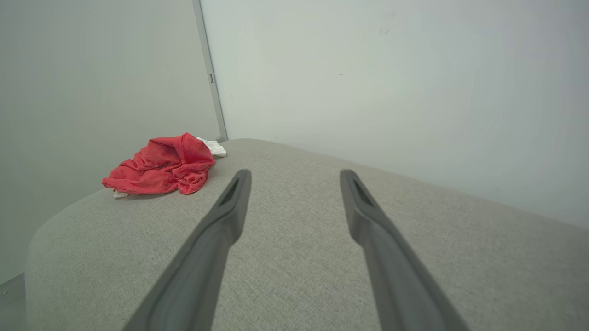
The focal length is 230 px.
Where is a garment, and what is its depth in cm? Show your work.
Location: (168, 167)
Edges: (157, 138), (159, 193)
Size in pixels = sqrt((159 - 157)**2 + (193 - 138)**2) = 55 px
Actual size ~ 9.6 cm
Distance = focal length * actual size / size in pixels = 230 * 9.6 / 55 = 40.1 cm
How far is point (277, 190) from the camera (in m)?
0.38
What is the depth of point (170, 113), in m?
0.87
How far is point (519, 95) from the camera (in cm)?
37.9
